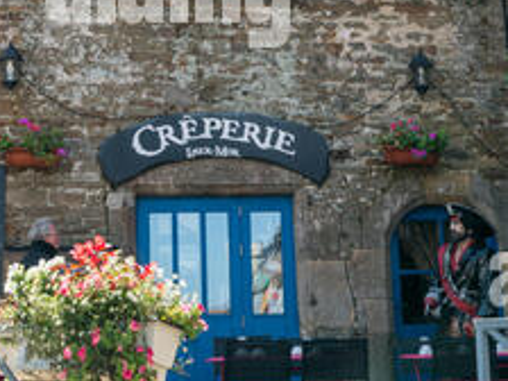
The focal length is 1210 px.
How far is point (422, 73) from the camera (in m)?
10.039
